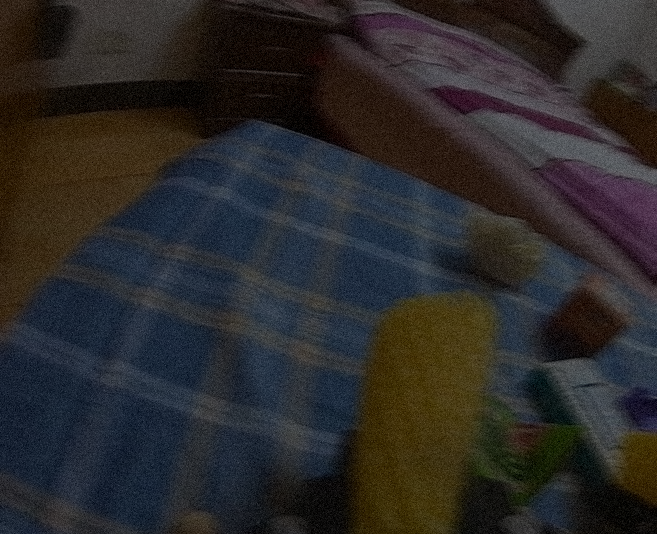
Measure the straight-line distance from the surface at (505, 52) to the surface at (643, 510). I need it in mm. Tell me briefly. About 2518 millimeters, straight-line.
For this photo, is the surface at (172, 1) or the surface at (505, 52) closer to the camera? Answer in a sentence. The surface at (172, 1) is closer.
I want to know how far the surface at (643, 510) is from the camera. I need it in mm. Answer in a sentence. Its depth is about 131 millimeters.
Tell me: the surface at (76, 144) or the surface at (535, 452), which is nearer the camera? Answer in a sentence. I'd say the surface at (535, 452).
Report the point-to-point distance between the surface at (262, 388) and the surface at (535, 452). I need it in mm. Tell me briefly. 136 millimeters or so.
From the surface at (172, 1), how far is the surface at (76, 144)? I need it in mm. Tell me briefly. Looks like 652 millimeters.
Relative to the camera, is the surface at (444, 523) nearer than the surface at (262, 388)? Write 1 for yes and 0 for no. 1
